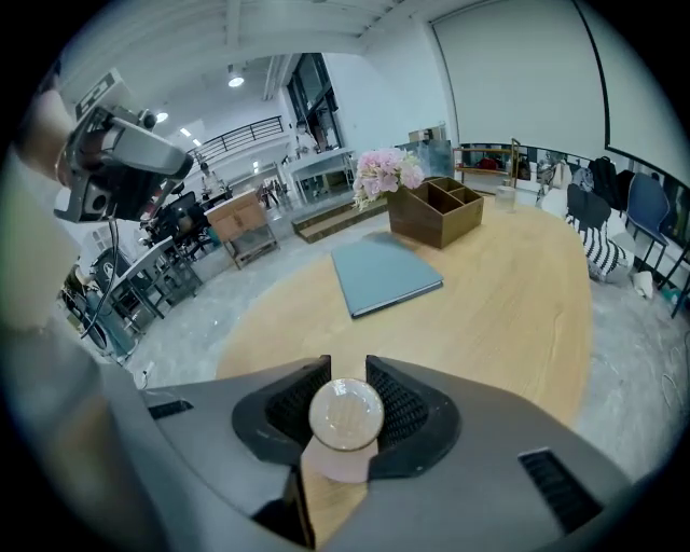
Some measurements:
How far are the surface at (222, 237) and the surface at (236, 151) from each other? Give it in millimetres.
6539
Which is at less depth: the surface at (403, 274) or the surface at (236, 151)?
surface at (403, 274)
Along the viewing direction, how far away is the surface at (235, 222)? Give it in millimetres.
1555
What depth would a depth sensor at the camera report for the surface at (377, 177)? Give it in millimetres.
291
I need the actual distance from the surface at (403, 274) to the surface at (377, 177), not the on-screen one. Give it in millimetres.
200
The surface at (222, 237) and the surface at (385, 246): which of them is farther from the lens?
surface at (222, 237)
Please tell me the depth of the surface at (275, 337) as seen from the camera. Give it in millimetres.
228
